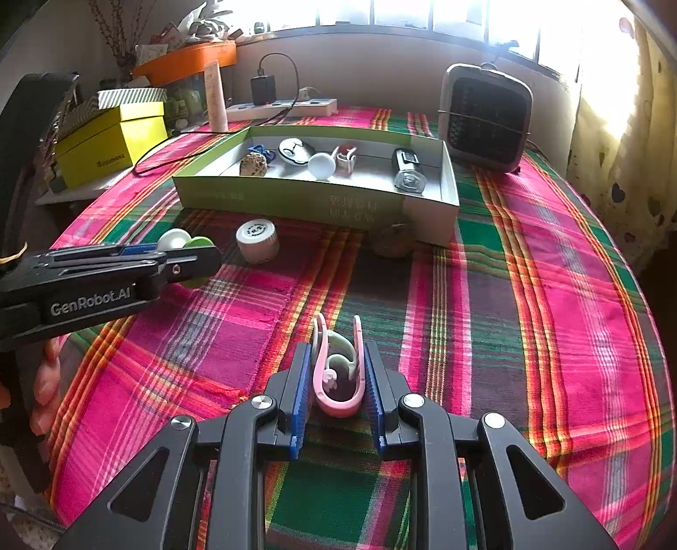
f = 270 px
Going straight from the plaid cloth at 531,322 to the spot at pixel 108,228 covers 408 millimeters.
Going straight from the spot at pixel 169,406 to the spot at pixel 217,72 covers 489 millimeters.
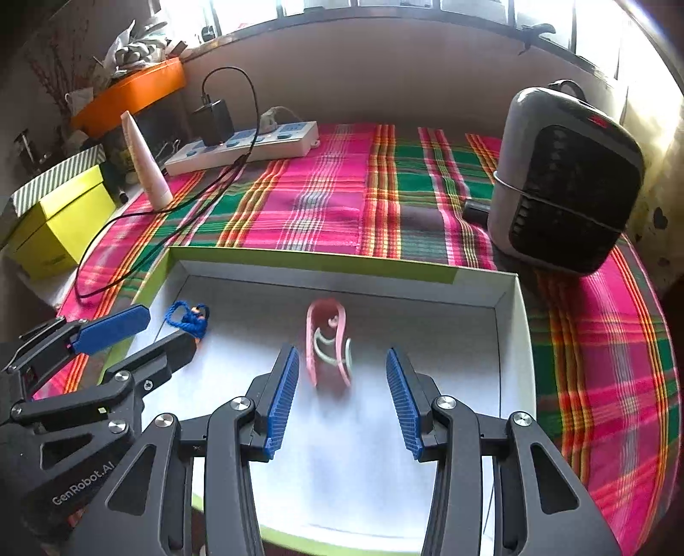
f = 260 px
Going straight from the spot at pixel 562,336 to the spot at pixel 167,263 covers 296 millimeters.
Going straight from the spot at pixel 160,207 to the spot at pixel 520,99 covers 391 millimeters.
